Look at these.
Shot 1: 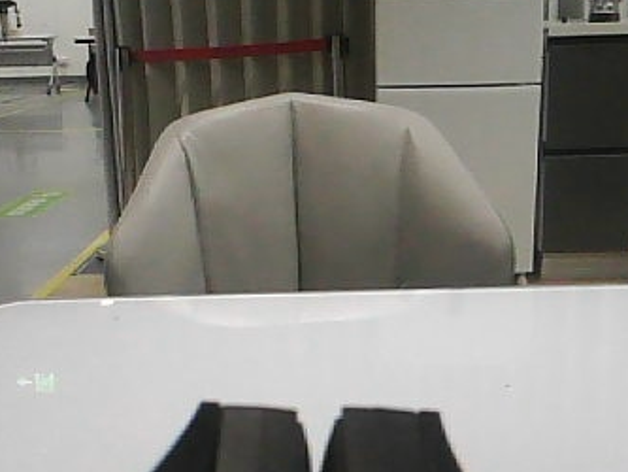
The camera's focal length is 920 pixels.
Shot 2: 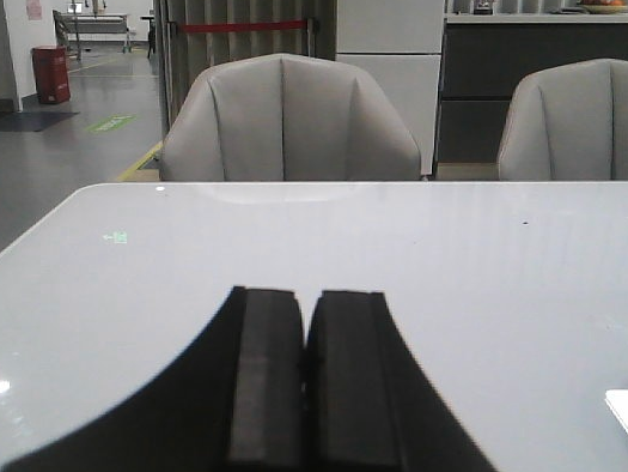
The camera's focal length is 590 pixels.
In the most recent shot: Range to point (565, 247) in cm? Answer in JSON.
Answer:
{"value_cm": 68.2}
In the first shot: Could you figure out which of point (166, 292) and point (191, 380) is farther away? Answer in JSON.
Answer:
{"value": "point (166, 292)"}
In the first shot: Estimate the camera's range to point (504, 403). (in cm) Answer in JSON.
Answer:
{"value_cm": 65.4}
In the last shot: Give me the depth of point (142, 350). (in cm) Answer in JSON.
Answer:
{"value_cm": 48.2}
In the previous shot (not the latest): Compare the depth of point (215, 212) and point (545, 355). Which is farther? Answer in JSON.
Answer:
{"value": "point (215, 212)"}
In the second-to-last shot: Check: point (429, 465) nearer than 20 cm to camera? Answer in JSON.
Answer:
{"value": true}
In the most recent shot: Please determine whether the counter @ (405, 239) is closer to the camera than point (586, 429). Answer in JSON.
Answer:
{"value": false}
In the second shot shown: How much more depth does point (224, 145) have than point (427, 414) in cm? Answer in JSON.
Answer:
{"value_cm": 105.6}
